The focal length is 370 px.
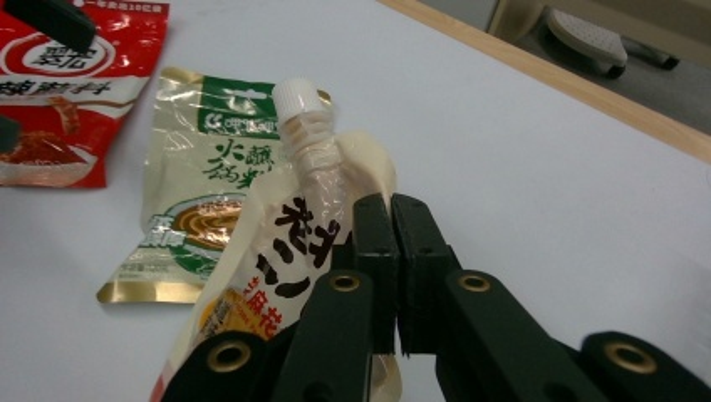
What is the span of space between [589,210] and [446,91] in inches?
6.23

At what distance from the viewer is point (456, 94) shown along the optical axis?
1.115ft

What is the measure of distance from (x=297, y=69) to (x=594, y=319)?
30.2 cm

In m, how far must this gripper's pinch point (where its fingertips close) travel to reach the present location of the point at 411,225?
0.022

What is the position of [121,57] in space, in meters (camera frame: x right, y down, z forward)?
(-0.204, -0.125, 0.316)

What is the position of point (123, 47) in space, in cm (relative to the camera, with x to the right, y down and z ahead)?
(-20.8, -13.7, 32.4)

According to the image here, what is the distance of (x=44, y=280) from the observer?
196mm

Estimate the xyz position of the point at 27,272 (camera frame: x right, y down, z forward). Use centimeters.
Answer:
(-17.9, 3.9, 19.8)

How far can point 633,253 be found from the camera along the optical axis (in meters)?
0.245

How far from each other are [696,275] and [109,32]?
504 mm

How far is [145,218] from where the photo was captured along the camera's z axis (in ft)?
0.727

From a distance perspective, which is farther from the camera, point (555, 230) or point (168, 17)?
point (168, 17)

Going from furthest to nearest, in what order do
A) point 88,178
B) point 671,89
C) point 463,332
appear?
1. point 671,89
2. point 88,178
3. point 463,332

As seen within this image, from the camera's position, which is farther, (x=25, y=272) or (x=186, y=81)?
(x=186, y=81)

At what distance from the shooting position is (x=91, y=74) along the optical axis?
11.71 inches

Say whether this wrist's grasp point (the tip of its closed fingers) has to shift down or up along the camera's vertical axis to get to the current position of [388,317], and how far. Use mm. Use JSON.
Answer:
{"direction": "down", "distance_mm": 19}

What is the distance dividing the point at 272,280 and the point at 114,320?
118mm

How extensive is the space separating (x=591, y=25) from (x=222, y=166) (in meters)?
1.918

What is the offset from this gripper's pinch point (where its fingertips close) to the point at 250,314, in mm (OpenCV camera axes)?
(-43, 31, 8)

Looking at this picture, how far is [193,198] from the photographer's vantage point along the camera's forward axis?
0.220 metres

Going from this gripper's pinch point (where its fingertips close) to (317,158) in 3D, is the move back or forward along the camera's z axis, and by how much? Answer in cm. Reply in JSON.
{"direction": "forward", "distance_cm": 2.7}

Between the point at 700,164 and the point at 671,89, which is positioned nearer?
the point at 700,164

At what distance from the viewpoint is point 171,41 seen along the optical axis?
350 mm

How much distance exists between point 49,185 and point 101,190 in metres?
0.028

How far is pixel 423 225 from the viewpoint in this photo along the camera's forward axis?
0.091 meters

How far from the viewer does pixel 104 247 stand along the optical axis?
0.212 meters

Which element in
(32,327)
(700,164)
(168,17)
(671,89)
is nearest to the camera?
(32,327)
